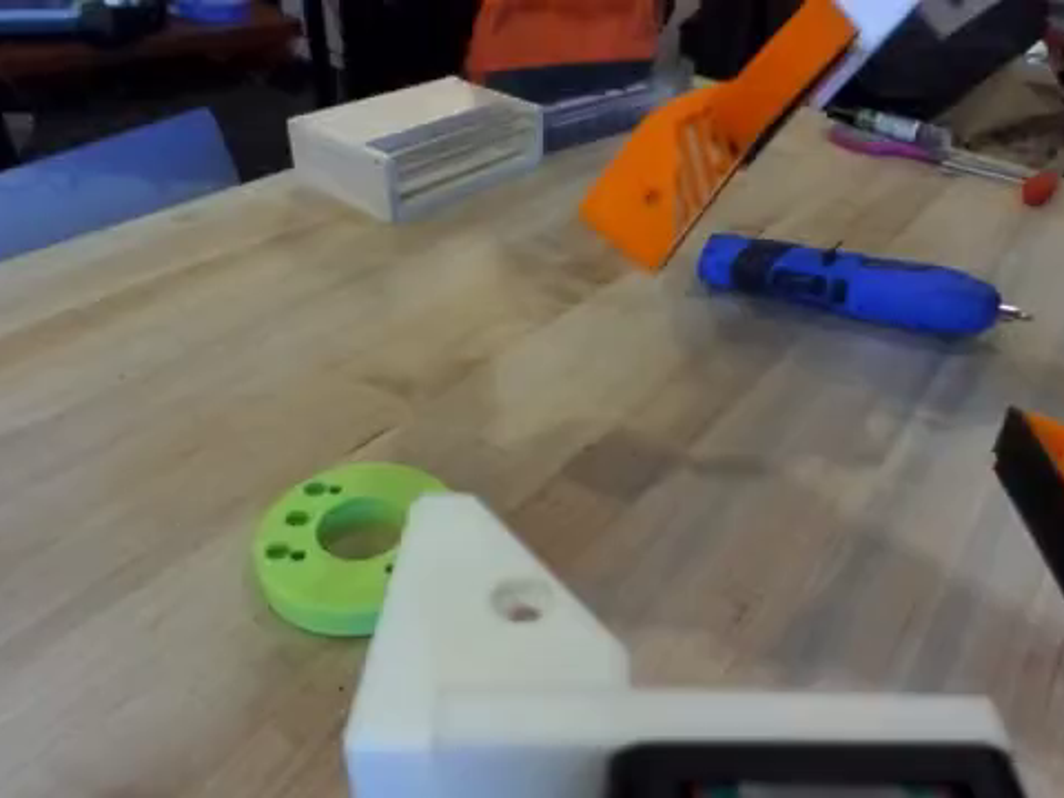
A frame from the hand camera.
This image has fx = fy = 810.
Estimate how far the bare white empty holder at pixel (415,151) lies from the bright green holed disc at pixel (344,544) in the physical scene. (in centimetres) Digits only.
37.1

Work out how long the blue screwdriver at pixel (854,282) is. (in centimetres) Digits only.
22.3

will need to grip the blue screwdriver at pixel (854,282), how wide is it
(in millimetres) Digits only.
43

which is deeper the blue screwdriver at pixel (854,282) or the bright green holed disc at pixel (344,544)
blue screwdriver

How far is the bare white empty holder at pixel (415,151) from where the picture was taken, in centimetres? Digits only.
62.6

